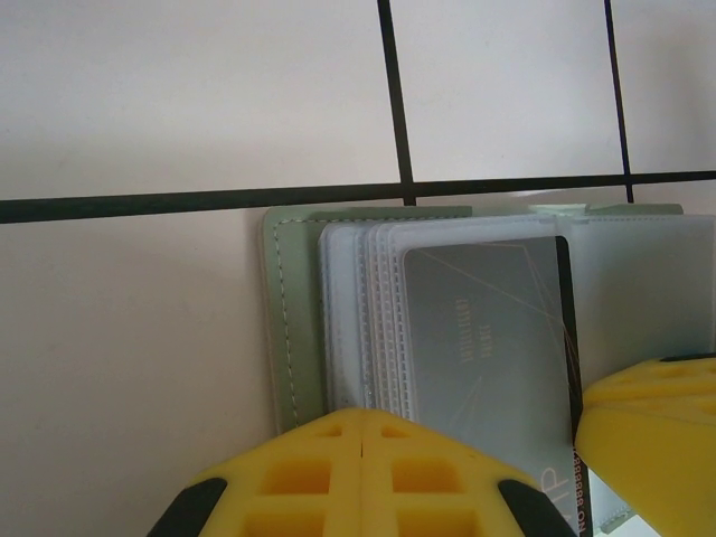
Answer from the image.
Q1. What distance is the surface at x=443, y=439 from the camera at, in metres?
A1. Close to 0.078 m.

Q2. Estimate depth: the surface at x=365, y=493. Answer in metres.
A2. 0.061 m or so.

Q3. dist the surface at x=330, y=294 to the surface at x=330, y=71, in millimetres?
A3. It comes to 54 mm.

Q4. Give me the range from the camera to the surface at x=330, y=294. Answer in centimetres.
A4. Looks like 9.2 cm.

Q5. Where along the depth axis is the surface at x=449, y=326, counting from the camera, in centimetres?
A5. Looks like 10.0 cm.

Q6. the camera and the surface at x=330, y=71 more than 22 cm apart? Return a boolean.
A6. false

